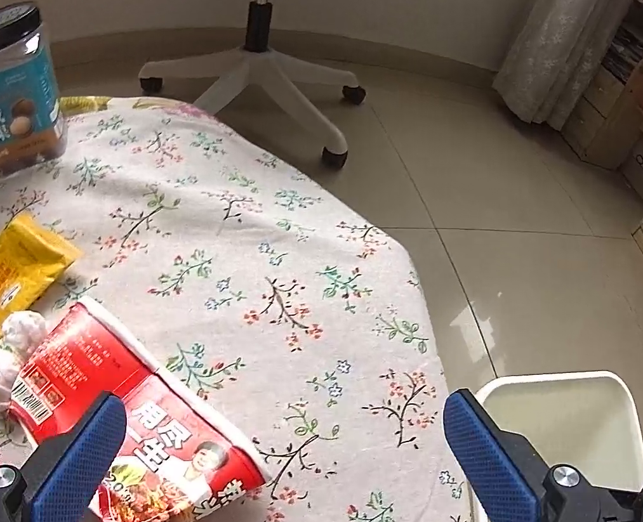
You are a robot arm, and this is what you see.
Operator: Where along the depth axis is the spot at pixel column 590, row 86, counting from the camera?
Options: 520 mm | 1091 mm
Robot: 1091 mm
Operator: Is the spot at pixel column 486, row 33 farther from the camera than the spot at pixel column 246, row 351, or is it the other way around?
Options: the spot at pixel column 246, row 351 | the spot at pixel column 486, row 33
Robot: the spot at pixel column 486, row 33
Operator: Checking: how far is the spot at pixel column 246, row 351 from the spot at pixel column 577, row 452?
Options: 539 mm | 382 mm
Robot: 382 mm
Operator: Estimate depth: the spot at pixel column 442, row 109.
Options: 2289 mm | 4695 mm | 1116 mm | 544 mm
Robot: 1116 mm
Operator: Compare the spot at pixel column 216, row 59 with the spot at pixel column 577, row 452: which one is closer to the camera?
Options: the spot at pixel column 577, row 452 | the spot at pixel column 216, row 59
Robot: the spot at pixel column 577, row 452
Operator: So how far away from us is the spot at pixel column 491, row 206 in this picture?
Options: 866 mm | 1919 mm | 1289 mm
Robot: 866 mm
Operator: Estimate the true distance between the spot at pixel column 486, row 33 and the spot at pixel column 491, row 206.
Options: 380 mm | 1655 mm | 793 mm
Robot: 793 mm
